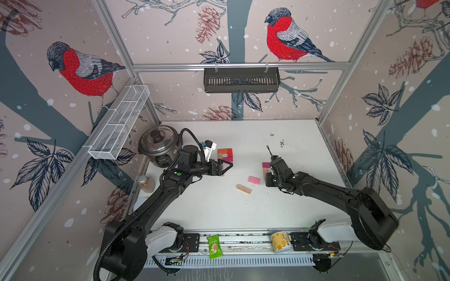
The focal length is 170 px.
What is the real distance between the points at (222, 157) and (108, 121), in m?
0.60
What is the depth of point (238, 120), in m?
1.28
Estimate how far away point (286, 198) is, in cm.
88.2
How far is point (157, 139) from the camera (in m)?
0.89
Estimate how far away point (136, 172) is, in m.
1.02
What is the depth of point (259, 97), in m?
1.15
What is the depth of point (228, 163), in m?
0.73
